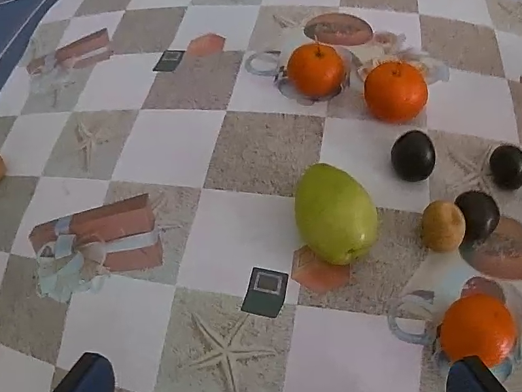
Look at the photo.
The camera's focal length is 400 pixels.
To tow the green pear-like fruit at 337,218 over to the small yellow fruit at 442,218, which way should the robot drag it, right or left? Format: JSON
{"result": "right"}
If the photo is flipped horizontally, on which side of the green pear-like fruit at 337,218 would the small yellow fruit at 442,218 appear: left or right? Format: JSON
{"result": "left"}
